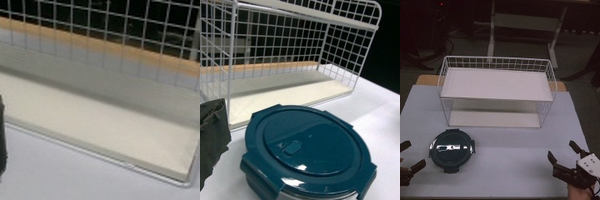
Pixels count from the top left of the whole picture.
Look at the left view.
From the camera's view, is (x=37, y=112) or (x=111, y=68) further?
(x=111, y=68)

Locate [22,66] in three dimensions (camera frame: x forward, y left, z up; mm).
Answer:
(471, 105, 45)

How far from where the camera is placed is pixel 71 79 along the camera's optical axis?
0.450 m

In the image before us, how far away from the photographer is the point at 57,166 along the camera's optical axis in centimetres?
32.7

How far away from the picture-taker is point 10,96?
406 mm

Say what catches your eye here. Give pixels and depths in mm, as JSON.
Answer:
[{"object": "table", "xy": [48, 37], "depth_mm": 582}]

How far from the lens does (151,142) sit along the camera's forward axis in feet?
1.137

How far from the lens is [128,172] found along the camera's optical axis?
32.5cm

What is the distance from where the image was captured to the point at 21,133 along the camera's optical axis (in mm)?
367

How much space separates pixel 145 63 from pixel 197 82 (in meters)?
0.091

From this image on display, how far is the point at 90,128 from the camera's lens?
14.27 inches

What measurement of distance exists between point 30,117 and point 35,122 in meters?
0.011

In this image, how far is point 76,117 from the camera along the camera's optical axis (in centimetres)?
37.8

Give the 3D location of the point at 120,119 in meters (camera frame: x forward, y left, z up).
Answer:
(0.380, -0.023, -0.021)

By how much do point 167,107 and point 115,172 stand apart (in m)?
0.118

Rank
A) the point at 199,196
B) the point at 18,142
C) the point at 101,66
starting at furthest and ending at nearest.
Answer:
the point at 101,66
the point at 18,142
the point at 199,196

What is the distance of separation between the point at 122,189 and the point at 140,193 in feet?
0.056

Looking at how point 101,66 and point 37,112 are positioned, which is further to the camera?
point 101,66
